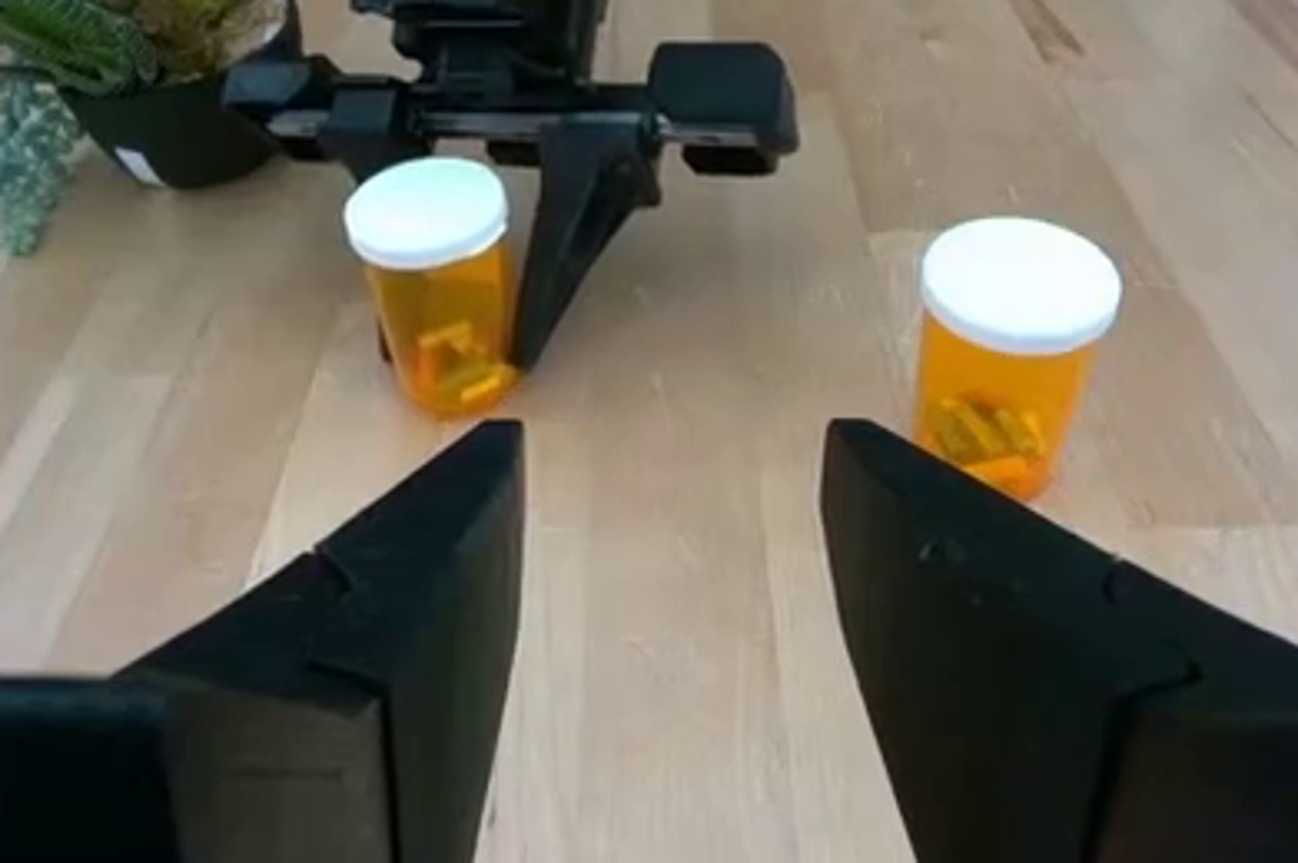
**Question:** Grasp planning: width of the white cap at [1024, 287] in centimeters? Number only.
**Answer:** 4.4

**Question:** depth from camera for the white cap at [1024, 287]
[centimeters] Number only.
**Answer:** 25.5

